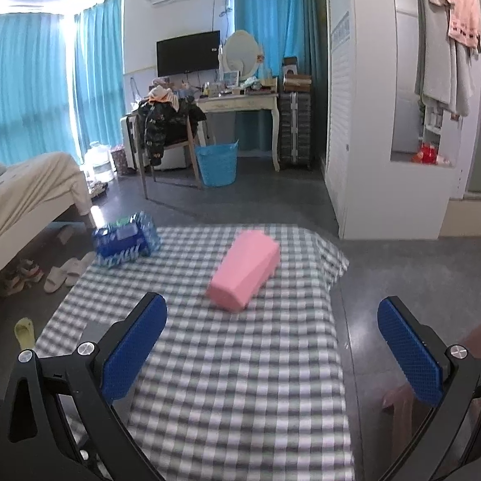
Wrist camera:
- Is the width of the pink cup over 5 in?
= No.
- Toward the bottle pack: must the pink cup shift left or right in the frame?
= left
